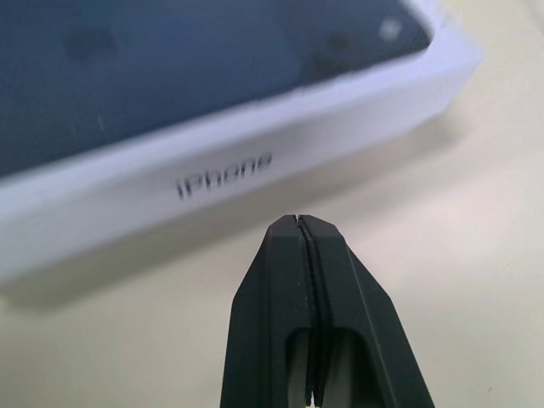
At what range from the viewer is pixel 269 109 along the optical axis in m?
0.11

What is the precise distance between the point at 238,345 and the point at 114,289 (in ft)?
0.26

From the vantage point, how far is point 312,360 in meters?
0.06

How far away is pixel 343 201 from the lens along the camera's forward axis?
14.4 cm

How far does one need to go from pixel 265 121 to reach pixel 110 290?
3.23 inches

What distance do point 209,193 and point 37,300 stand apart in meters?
0.07

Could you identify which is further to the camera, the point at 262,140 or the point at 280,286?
the point at 262,140

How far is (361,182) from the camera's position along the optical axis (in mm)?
147

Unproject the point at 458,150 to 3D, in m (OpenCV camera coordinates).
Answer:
(0.091, -0.026, 0.159)

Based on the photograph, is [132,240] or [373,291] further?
[132,240]

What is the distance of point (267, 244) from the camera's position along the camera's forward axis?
7.6cm

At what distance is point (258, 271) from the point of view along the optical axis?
7.1 centimetres

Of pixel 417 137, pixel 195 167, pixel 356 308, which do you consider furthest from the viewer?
pixel 417 137

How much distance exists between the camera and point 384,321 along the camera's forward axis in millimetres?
62

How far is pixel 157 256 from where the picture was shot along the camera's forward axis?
12.5 centimetres

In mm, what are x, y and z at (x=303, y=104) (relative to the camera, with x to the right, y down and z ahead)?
(11, -32, 108)

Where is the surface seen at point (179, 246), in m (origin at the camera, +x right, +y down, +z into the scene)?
(-0.033, 0.016, 0.127)

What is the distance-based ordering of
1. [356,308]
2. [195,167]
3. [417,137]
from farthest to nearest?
[417,137], [195,167], [356,308]

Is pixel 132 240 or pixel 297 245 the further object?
pixel 132 240

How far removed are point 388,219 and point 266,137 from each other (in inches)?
2.79

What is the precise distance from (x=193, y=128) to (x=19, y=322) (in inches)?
3.60

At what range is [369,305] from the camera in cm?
6.3
